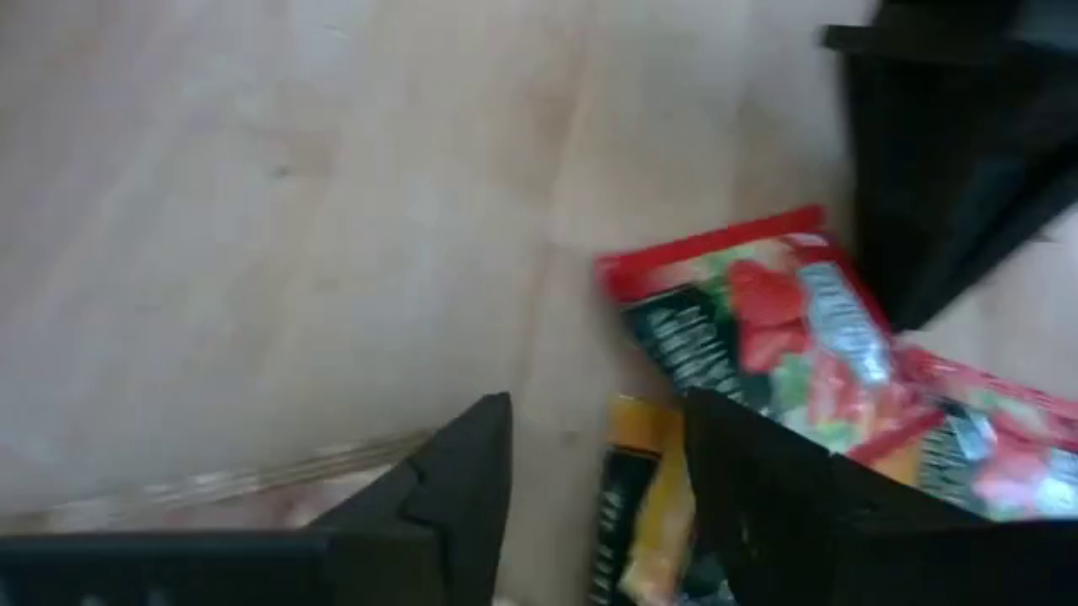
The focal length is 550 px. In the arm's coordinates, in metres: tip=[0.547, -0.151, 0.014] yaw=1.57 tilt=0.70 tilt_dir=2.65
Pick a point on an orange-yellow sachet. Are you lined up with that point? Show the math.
Orange-yellow sachet: at (639, 507)
Spot straight below the gripper: (576, 407)
Offset right in the picture ≈ 0.012 m
Offset up in the picture ≈ -0.021 m
Picture right, in the arm's axes = (cos(yaw), sin(yaw)) = (cos(1.57), sin(1.57)) = (0.001, 1.000)
Picture up, in the arm's axes = (-sin(yaw), cos(yaw)) = (-1.000, 0.001)
Move = offset right × picture right + offset up × picture up = 0.012 × (0.001, 1.000) + (-0.021) × (-1.000, 0.001) = (0.021, 0.012) m
New position = tip + move = (0.547, -0.151) + (0.021, 0.012) = (0.568, -0.139) m
Distance to move = √(0.021² + 0.012²) = 0.024 m
Lined up (within 0.02 m)? 0.024 ≥ 0.02, so no
